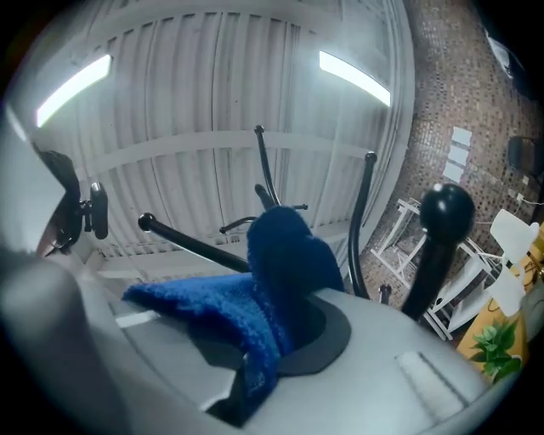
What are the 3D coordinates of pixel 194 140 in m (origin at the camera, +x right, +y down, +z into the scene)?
(-0.757, -0.700, 0.993)

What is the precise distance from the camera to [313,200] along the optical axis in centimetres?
222.1

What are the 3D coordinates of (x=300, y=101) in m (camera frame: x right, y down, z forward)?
(0.323, -1.419, 1.279)

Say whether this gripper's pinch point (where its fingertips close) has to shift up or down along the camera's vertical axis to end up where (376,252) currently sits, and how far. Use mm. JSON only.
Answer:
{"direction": "down", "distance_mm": 601}

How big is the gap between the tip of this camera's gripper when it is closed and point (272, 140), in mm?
1421

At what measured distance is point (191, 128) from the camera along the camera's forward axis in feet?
3.578

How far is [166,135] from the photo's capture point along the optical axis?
1.016 metres

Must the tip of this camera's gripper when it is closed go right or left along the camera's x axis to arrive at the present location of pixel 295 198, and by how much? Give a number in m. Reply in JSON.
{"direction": "right", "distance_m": 0.345}

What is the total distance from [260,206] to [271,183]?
1661 mm

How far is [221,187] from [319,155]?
1477 millimetres

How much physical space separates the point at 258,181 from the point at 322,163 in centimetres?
104.3

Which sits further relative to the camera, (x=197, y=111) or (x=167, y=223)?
(x=167, y=223)

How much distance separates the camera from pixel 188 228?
171.1 cm

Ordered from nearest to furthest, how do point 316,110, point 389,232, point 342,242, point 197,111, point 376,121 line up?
point 197,111
point 316,110
point 376,121
point 389,232
point 342,242

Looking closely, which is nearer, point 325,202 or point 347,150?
point 347,150

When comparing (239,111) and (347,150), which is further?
(347,150)

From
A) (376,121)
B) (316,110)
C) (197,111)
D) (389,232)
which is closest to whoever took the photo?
(197,111)

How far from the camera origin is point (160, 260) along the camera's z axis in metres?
1.641

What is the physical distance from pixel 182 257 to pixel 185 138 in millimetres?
1768

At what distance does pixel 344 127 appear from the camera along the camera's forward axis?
1.616m

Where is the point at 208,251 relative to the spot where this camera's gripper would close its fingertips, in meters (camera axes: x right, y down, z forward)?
(-0.062, -0.015, 0.016)

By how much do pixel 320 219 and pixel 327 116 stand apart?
1.854 m

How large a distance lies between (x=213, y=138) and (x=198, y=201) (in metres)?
0.867

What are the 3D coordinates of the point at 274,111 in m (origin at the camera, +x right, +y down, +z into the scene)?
(0.004, -1.222, 1.279)

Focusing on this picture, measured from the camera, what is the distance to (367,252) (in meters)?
2.587

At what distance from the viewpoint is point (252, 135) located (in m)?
1.142

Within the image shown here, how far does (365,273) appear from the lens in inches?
103.64
